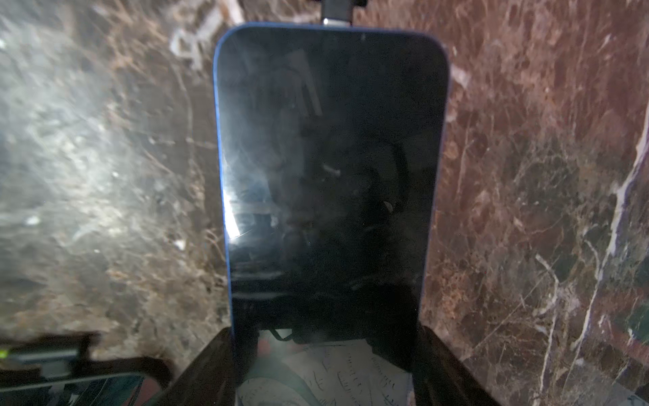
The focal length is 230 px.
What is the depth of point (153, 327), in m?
0.10
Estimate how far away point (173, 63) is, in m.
0.08
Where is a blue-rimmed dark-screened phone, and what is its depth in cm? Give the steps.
Location: (343, 224)
Opposite edges: (223, 214), (430, 214)
Size in the image = 430 − 223 = 207 px
True size ≈ 6.8 cm
Distance = focal length × true size ÷ size in the image = 230 × 6.8 ÷ 207 = 7.6 cm
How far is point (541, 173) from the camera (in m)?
0.14
